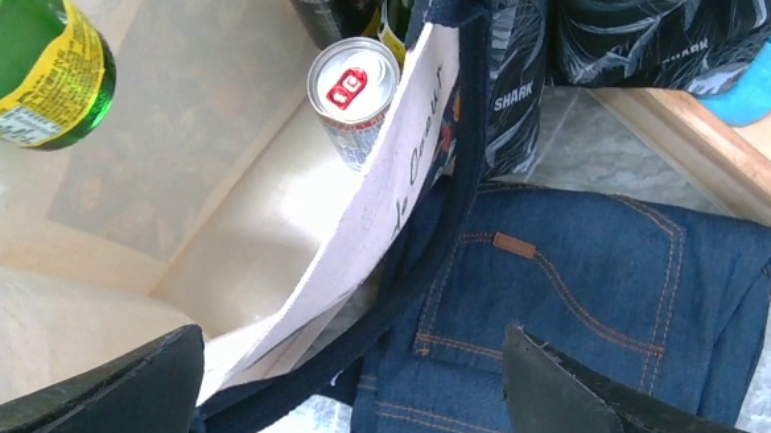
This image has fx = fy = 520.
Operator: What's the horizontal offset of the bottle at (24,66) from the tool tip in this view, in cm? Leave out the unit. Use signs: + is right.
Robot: -11.7
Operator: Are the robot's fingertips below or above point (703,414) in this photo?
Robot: above
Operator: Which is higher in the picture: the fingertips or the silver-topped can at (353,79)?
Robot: the silver-topped can at (353,79)
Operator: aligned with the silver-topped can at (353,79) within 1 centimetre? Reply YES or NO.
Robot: NO
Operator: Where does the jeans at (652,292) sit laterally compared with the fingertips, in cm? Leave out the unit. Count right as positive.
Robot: +18.9
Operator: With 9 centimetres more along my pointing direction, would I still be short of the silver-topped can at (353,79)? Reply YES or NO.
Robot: YES
